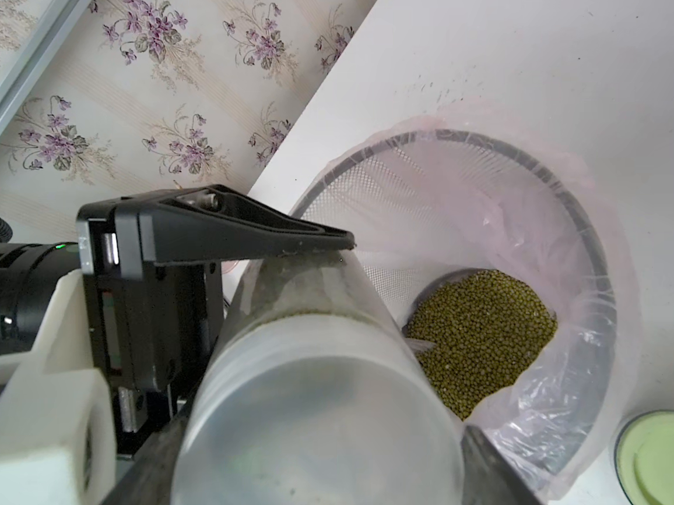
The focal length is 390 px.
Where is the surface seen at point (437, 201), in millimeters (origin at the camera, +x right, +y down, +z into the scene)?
(83, -40, 329)

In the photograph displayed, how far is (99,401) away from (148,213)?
2.60 inches

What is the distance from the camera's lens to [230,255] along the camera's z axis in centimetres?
15.4

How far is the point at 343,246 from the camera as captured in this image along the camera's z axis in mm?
172

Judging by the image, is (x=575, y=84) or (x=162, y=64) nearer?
(x=575, y=84)

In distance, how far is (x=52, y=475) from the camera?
0.082 meters

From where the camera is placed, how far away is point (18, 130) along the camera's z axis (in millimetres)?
517

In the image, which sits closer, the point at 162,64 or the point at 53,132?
the point at 53,132

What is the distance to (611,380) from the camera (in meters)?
0.198

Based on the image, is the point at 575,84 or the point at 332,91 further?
the point at 332,91

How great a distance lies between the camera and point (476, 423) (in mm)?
229

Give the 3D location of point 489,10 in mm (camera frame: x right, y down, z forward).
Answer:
(244, -364, 617)

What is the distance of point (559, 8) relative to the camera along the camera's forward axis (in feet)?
1.836

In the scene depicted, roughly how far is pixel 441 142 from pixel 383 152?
47 millimetres

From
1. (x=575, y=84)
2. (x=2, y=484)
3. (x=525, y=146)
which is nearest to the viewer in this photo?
(x=2, y=484)

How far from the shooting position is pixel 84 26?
1.673ft

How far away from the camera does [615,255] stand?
0.211 meters

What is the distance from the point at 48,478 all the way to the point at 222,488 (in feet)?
0.117

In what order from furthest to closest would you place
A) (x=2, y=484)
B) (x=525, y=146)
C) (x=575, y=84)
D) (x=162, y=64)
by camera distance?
(x=162, y=64), (x=575, y=84), (x=525, y=146), (x=2, y=484)

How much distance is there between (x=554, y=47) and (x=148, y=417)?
0.636 m

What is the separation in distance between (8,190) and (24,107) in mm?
118

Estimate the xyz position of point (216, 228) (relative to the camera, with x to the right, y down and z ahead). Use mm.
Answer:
(-47, -9, 150)

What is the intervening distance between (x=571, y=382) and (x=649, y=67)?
47.3 cm
